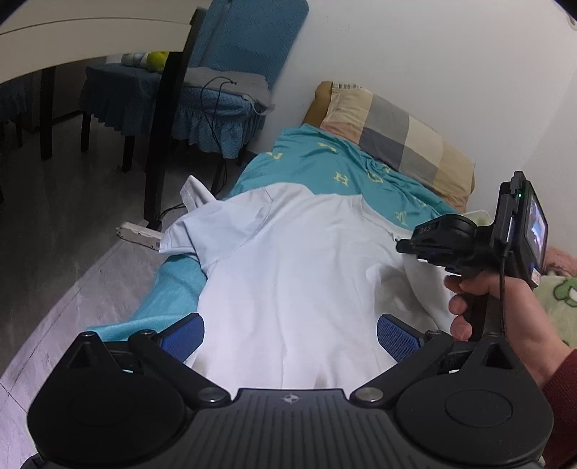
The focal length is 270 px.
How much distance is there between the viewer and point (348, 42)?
996mm

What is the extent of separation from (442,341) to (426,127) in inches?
45.27

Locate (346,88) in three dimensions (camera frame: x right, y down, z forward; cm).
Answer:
(23.7, -60.9, 98.6)

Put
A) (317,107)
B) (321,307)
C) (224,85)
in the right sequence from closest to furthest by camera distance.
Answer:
(321,307)
(224,85)
(317,107)

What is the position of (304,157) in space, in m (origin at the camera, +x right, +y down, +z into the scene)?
(0.041, -0.200, 0.680)

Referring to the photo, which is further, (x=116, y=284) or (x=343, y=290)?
(x=116, y=284)

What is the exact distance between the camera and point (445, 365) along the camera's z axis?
76mm

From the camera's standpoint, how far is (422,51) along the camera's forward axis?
0.918 meters

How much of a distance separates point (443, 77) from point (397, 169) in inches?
23.79

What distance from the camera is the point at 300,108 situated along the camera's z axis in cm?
122.5

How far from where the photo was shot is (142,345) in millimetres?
78

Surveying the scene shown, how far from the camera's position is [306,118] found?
109.5 centimetres

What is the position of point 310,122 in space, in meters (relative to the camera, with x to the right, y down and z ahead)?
(0.091, -0.475, 1.076)

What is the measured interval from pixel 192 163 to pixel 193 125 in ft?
1.112

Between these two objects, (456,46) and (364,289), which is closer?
(364,289)

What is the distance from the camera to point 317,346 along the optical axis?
0.270 meters

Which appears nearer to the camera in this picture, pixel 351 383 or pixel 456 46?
pixel 351 383

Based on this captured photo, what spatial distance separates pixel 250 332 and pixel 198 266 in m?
0.121

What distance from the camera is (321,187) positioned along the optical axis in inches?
23.13

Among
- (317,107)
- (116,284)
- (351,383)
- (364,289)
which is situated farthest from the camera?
(317,107)

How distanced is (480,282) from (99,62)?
146.0 cm

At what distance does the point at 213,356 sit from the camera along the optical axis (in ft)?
0.722

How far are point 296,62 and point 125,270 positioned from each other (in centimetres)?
114.7
